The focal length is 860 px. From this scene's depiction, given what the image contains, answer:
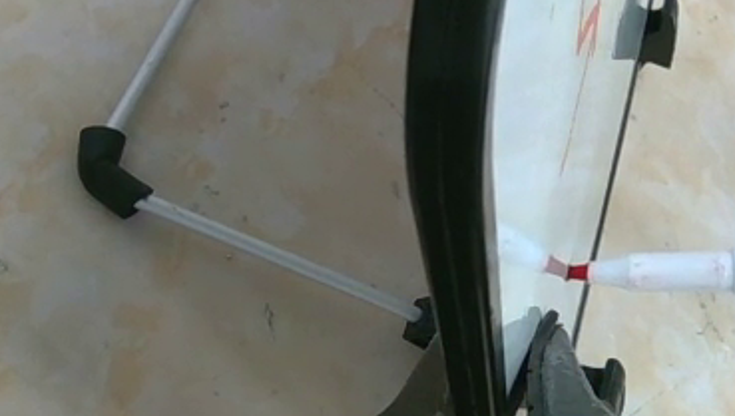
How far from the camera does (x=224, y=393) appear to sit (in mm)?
234

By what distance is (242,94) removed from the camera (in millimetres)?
269

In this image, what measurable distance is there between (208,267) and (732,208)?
22.1 cm

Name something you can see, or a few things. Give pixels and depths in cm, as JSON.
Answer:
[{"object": "whiteboard", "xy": [443, 60], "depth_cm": 7.9}]

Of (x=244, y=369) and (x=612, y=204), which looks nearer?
(x=244, y=369)

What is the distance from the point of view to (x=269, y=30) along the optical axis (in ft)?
0.92

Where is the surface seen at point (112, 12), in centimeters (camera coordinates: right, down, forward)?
(-7.2, -5.6, 26.2)

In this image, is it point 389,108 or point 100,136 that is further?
point 389,108

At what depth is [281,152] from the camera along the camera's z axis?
267 millimetres

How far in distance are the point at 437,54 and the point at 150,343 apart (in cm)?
17.2

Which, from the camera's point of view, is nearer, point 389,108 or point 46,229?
point 46,229

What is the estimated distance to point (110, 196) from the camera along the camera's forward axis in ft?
0.78

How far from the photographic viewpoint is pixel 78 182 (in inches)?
9.45

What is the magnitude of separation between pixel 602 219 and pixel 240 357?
133 mm

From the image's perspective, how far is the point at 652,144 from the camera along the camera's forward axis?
0.34 metres

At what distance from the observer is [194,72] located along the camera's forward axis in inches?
10.46

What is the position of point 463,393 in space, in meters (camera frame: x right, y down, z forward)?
(0.012, 0.022, 0.101)
